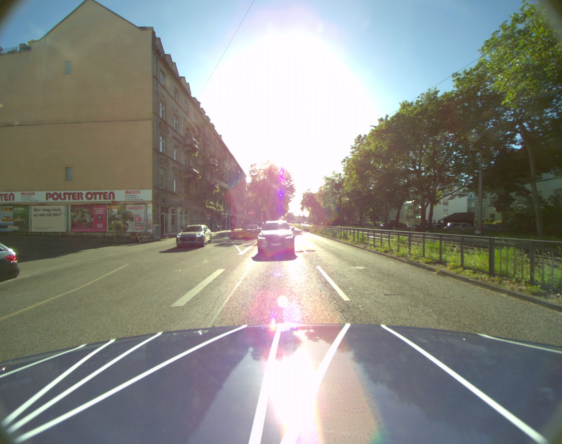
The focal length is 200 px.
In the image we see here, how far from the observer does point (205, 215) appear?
31.6 m

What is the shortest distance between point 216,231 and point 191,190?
11.5 meters

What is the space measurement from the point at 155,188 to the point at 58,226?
33.3ft

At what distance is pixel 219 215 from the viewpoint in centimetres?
3883

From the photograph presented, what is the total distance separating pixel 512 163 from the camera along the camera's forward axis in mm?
23597

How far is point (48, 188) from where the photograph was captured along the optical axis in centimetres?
1918

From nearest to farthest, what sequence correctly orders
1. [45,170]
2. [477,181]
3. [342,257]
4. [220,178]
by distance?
[342,257], [45,170], [477,181], [220,178]

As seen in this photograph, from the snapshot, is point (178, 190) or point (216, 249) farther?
point (178, 190)

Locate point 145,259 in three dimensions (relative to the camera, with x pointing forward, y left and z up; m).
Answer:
(10.05, 6.81, -1.89)

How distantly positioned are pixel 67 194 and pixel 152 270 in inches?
766

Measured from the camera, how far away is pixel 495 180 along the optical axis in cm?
2439

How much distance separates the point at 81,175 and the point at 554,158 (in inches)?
1843

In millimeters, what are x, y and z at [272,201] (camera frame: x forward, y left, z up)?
(53997, 2411, 5376)

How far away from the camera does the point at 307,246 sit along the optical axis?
12992 millimetres

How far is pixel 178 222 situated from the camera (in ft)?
76.1

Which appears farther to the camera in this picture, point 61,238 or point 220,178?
point 220,178

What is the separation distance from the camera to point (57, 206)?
18.9 m

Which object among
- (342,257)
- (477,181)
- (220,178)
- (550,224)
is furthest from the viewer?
(220,178)

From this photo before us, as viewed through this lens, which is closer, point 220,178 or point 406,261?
point 406,261

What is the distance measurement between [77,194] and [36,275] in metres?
16.2

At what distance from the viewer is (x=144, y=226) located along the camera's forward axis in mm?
18036

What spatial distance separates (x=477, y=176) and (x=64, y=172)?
4667 centimetres

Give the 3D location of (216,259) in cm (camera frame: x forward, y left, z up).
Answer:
(939, 301, -178)
